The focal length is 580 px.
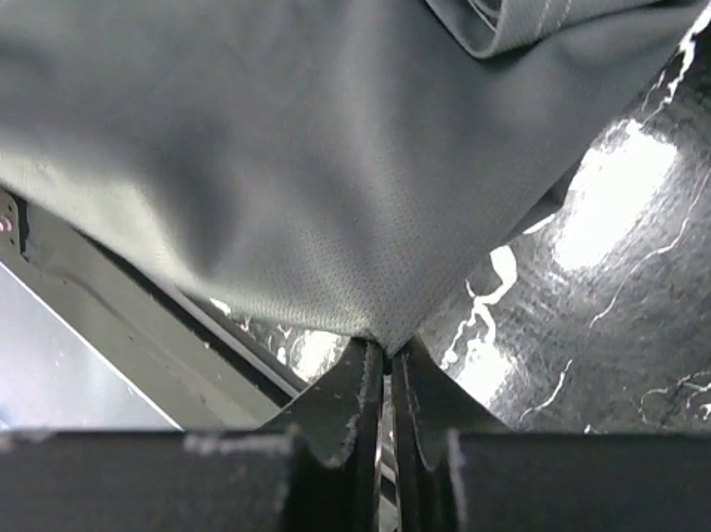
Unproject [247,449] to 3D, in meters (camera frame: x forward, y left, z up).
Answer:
(0.034, 0.006, -0.010)

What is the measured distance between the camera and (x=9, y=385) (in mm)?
750

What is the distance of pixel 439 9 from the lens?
0.176 meters

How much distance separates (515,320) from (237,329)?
217 mm

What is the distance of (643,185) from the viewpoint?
22.7 cm

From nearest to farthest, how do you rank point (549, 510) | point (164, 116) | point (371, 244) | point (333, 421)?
point (549, 510) < point (333, 421) < point (371, 244) < point (164, 116)

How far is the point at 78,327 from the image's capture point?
1.851ft

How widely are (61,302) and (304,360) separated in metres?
0.290

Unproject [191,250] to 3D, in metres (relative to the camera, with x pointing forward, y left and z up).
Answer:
(0.150, 0.041, 0.004)

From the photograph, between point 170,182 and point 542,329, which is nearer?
point 170,182

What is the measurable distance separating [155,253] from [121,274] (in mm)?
355

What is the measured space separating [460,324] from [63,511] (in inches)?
11.34

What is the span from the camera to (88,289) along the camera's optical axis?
0.521m

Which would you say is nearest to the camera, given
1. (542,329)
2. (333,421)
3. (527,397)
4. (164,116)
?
(333,421)

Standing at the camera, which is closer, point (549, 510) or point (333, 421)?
point (549, 510)

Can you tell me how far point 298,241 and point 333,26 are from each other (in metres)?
0.092

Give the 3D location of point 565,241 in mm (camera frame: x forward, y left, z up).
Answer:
(256, -95, 11)

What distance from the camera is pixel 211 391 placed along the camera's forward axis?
18.82 inches

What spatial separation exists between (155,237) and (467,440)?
0.139m

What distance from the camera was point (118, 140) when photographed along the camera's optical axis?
6.82 inches

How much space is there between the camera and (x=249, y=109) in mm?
182

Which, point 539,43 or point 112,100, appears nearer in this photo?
point 539,43

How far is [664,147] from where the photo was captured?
216 millimetres
